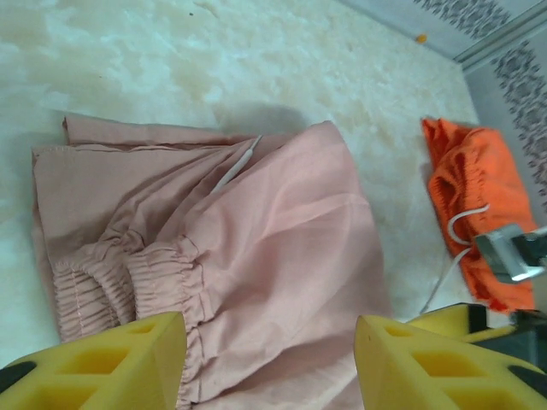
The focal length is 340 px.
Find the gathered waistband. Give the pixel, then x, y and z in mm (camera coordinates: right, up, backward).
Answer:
[161, 273], at (-59, -37, -188)

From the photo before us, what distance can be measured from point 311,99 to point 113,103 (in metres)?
0.227

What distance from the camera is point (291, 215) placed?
10.48 inches

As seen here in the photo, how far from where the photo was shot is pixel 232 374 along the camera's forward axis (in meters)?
0.210

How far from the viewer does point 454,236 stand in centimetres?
46.6

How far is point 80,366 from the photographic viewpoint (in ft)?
0.227

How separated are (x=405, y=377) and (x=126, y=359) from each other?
2.12 inches

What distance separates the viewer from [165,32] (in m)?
0.312

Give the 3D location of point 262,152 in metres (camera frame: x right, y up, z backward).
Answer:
(-0.004, 0.044, -0.270)

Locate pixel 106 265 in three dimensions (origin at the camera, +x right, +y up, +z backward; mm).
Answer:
(-90, -32, -186)

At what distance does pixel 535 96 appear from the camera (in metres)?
0.655

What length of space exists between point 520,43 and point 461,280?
538mm

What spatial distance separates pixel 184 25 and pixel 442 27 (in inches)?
22.02

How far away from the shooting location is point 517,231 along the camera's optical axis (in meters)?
0.241

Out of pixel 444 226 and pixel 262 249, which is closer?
pixel 262 249

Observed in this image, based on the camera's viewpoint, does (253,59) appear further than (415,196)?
No

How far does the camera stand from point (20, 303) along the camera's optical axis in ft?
0.650

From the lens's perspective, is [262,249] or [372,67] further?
[372,67]
